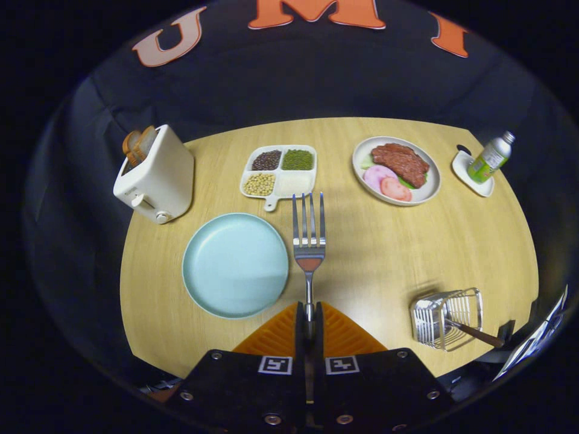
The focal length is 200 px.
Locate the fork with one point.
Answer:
(309, 241)

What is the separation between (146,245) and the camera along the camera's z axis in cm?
39.5

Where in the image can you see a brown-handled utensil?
[477, 333]

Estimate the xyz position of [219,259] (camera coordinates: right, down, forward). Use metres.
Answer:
(-0.133, 0.089, 0.345)

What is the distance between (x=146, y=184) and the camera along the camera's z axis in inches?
11.44

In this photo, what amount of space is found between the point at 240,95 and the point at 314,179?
0.48 meters

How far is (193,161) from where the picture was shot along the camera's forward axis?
1.650 feet

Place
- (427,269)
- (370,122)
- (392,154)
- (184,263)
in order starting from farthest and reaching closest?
(370,122) > (392,154) > (184,263) > (427,269)

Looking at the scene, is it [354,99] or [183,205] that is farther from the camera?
[354,99]

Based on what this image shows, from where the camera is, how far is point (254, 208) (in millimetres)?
399

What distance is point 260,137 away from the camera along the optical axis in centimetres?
53.2

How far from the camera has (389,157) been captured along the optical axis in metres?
0.38

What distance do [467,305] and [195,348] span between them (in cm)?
52.9

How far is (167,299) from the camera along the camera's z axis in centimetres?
32.2

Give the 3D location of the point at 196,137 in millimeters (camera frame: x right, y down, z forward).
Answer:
(-417, -404, 739)

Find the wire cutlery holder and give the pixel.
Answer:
(448, 313)

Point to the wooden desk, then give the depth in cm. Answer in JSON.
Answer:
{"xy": [377, 253], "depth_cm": 30.8}

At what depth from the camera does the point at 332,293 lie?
290mm

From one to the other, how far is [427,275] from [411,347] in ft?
0.50

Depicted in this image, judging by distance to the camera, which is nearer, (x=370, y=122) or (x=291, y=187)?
(x=291, y=187)

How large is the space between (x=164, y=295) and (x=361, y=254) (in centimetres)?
40.9

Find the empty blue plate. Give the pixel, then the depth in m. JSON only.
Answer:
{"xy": [235, 265], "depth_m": 0.335}
